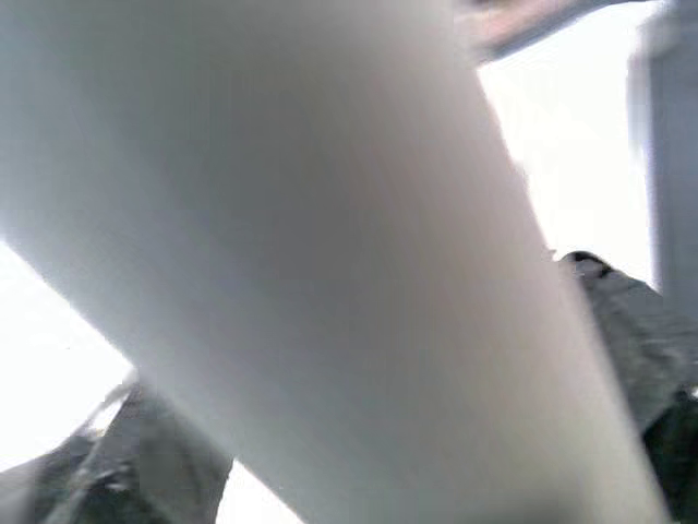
> How far is point (x=476, y=374) from me, looking through this camera? In millimetres, please. Return JSON.
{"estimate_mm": 55}
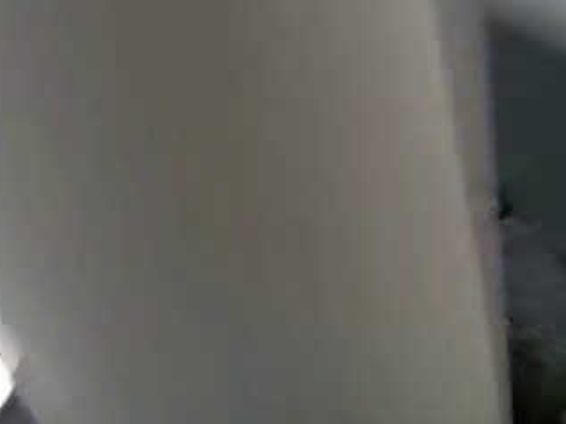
> How far is point (x=353, y=206) from me, looking through this camera? In millimetres, please. Return JSON.
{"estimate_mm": 57}
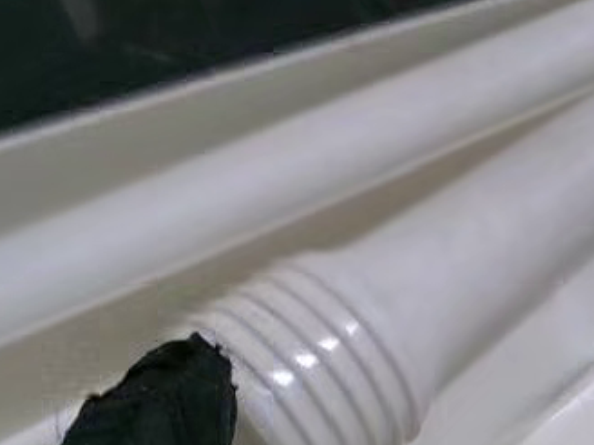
> How far is point (x=381, y=293) from me, looking through this camera? In millimetres, please. Return JSON.
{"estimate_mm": 130}
